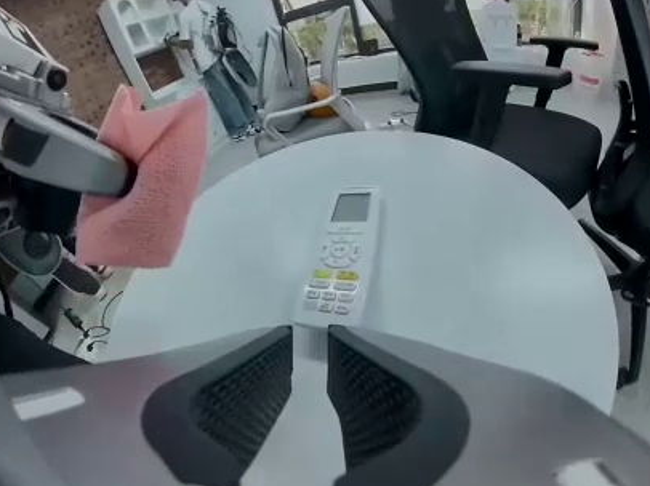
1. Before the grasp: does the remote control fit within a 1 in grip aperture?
No
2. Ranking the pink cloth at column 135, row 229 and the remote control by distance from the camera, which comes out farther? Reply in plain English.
Looking at the pink cloth at column 135, row 229 and the remote control, the one further back is the remote control.
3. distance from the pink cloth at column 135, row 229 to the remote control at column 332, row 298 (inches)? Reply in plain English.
Straight-line distance, the pink cloth at column 135, row 229 to the remote control at column 332, row 298: 5.2 in.
